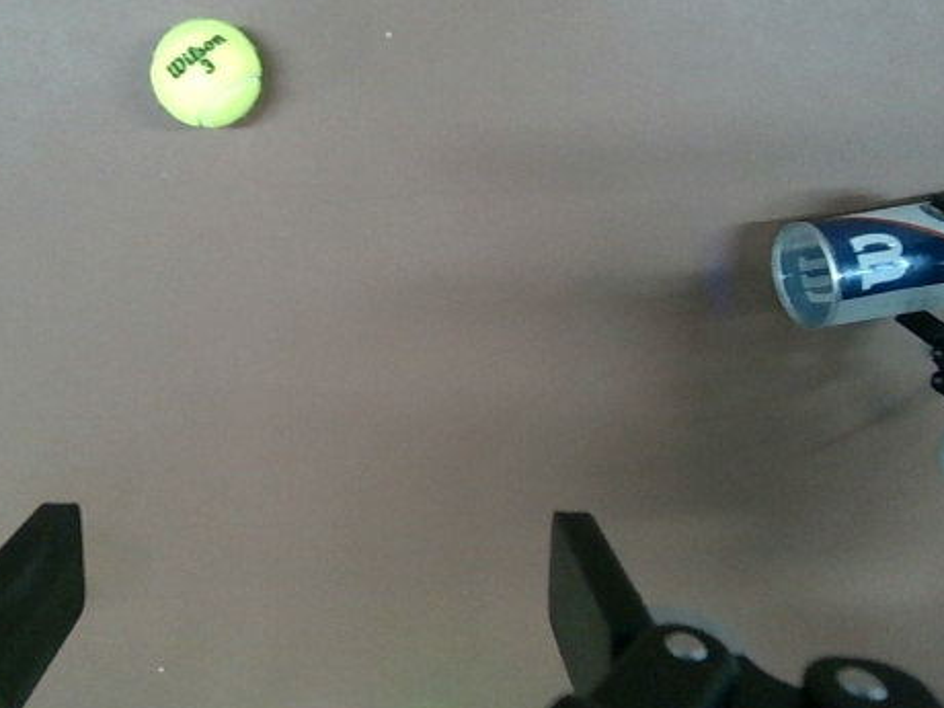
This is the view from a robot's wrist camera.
Any idea how wide the ball is? (in centimetres) Roughly is fine. Write numbers in words.
Seven centimetres
From this vantage point, how far off is the can? (in centimetres) Roughly is fine. Write numbers in words.
Fifty centimetres
Camera-to-ball range? (in centimetres) Roughly is fine. Write numbers in words.
Forty-nine centimetres
